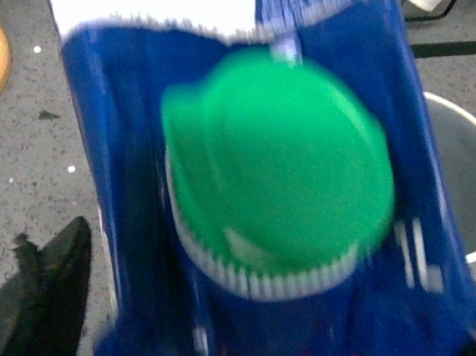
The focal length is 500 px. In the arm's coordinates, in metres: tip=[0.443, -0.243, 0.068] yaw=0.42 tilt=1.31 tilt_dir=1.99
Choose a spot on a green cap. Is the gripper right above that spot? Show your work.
Green cap: at (280, 166)
Going straight down, the gripper lands at: (230, 235)
Error right in the picture ~ 0.001 m
Error up in the picture ~ -0.016 m (measured in the arm's xy plane; from this camera angle, the point appears above the landing spot)
Picture right, in the arm's axes = (cos(yaw), sin(yaw)) = (cos(0.42), sin(0.42)) = (0.913, 0.408)
Picture up, in the arm's axes = (-sin(yaw), cos(yaw)) = (-0.408, 0.913)
Move = error right * picture right + error up * picture up = 0.001 * (0.913, 0.408) + (-0.016) * (-0.408, 0.913) = (0.007, -0.014) m
Goal = tip + move = (0.443, -0.243) + (0.007, -0.014) = (0.450, -0.257) m
Distance to move = sqrt(0.007**2 + (-0.014)**2) = 0.016 m
Lined up (within 0.02 m)? 0.016 < 0.02, so yes
